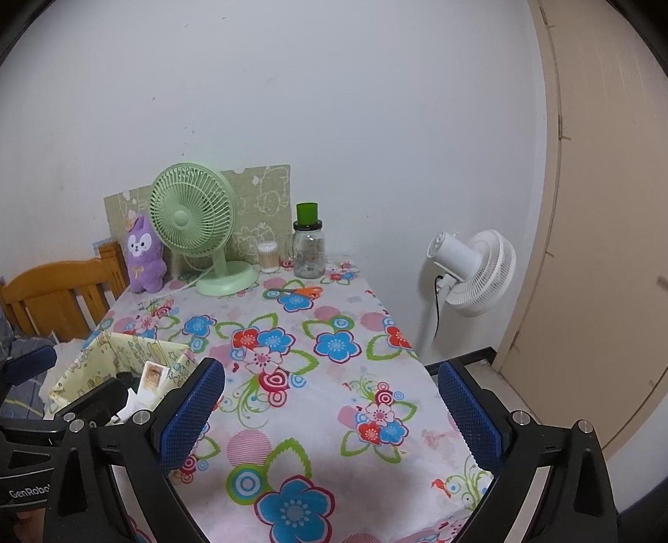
The depth of point (456, 405) is 9 centimeters.
Point (388, 462) is at a depth of 25 centimeters.
The box at (117, 348) is at a depth of 31 centimeters.
From the viewpoint of this photo, the green desk fan at (192, 215) is 47 centimeters away.
The distance between the camera and point (383, 229) comes out to 82 centimeters.
Measured from the camera, the farther of point (371, 209) and point (201, 173) is point (371, 209).
The distance from the green desk fan at (192, 215) to the box at (117, 348) is 29 centimeters.
Point (224, 398) lies at roughly 33 centimeters from the camera.
